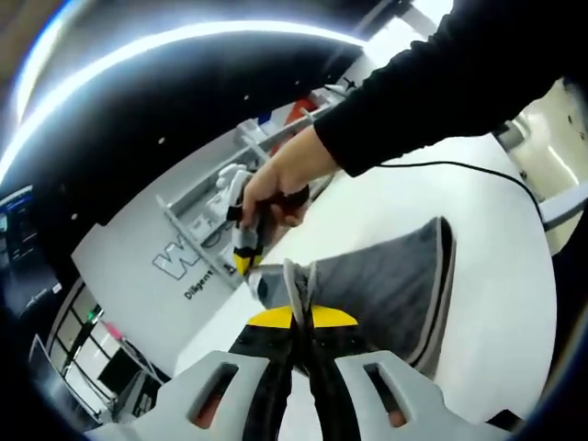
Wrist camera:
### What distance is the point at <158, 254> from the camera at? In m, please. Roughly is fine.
2.1 metres

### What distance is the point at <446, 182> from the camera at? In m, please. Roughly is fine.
0.3 metres

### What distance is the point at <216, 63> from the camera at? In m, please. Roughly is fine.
1.7 metres

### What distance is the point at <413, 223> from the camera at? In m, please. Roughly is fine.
0.3 metres

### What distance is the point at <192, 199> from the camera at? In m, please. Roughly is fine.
2.4 metres

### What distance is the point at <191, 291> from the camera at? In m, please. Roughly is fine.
2.2 metres

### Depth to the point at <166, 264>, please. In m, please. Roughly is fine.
2.2 metres

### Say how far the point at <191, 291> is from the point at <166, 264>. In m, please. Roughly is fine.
0.5 metres

